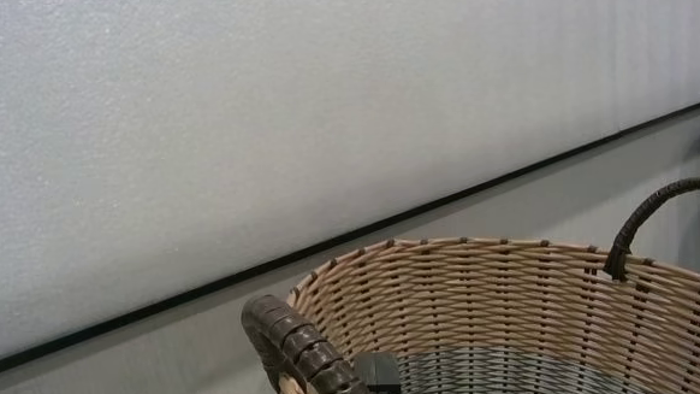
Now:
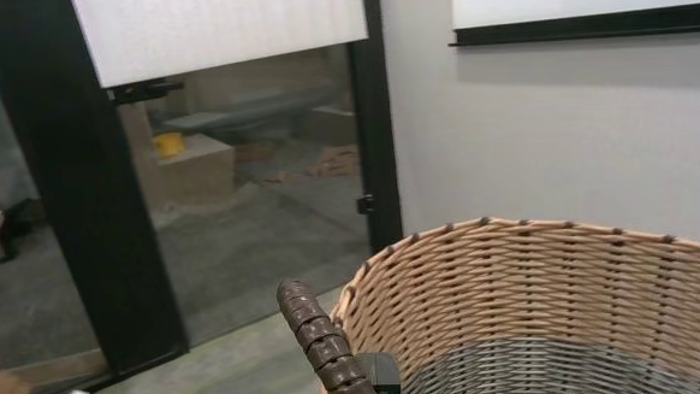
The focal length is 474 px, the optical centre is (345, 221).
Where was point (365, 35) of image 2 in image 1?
hidden
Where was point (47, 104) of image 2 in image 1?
out of view
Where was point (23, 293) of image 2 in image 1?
out of view
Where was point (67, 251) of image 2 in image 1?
out of view
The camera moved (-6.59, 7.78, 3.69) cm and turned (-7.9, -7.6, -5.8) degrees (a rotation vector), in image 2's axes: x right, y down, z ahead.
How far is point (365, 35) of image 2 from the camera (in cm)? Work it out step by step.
In image 1: hidden, so can't triangulate
Depth by eye ≈ 184.2 cm
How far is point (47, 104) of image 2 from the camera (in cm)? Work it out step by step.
In image 1: out of view, so can't triangulate
Depth by eye ≈ 138.7 cm
